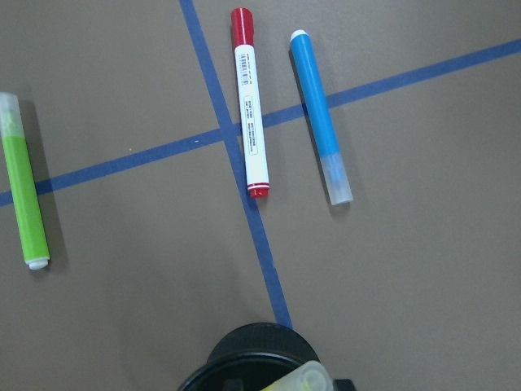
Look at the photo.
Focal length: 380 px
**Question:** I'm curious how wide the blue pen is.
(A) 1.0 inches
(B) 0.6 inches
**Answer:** B

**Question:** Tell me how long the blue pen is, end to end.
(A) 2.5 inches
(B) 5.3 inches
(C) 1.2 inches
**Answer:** B

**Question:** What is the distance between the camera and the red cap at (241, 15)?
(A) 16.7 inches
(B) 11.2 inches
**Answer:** B

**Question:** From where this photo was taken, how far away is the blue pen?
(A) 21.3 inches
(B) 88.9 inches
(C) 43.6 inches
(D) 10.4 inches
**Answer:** D

